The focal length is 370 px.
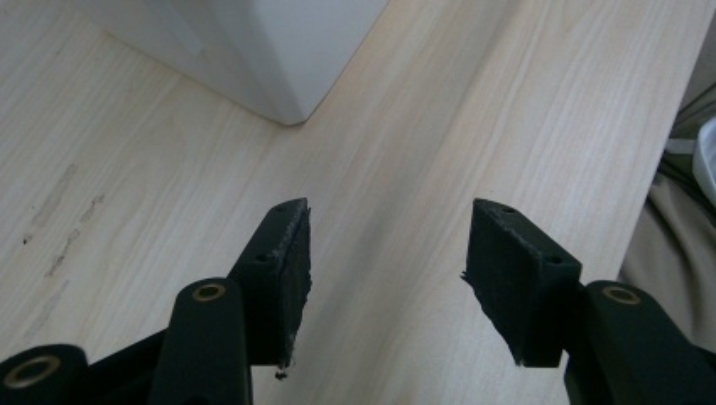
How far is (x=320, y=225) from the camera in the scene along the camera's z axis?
0.193m

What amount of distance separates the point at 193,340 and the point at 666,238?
12.58 inches

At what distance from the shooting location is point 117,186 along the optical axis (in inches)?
8.13

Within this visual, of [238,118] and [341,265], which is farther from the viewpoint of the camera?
[238,118]

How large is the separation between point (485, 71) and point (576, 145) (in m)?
0.063

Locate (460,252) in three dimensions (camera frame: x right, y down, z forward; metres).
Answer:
(0.052, 0.025, 0.186)

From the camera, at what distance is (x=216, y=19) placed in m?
0.118

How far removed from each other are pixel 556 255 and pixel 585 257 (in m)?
0.131

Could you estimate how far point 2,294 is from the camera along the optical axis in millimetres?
198

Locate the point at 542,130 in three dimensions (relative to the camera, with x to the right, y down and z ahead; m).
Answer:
(0.099, -0.039, 0.196)

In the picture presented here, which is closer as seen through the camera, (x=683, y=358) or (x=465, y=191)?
(x=683, y=358)

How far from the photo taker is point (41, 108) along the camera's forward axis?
221 mm

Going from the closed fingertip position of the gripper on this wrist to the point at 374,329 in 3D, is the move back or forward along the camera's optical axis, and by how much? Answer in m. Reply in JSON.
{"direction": "forward", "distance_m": 0.067}

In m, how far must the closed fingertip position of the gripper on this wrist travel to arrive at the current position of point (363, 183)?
0.085

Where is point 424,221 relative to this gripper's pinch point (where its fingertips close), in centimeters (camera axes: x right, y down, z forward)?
(2.5, 0.3, 7.7)

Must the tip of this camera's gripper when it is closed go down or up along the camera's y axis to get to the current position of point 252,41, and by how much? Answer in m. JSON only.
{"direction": "up", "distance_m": 0.064}

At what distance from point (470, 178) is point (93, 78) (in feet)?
0.762

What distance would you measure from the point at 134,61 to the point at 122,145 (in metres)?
0.055

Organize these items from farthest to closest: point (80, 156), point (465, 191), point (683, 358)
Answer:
point (80, 156), point (465, 191), point (683, 358)

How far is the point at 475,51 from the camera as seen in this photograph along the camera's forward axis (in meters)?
0.209

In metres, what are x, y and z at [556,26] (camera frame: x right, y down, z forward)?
(0.114, -0.102, 0.209)

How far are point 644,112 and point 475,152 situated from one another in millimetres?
93

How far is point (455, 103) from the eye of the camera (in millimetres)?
203

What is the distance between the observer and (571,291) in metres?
0.072

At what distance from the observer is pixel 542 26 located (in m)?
0.210

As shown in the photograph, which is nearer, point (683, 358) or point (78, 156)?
point (683, 358)

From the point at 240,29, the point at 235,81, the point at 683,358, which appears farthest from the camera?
the point at 235,81
